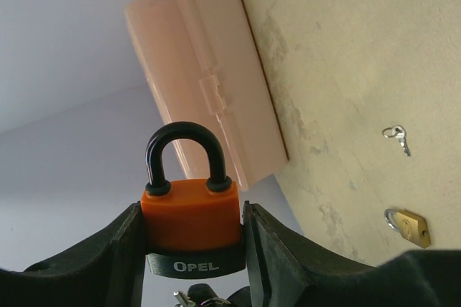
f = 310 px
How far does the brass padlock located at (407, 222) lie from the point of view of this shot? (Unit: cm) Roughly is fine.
35 centimeters

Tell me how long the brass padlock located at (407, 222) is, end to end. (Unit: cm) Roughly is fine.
6 centimeters

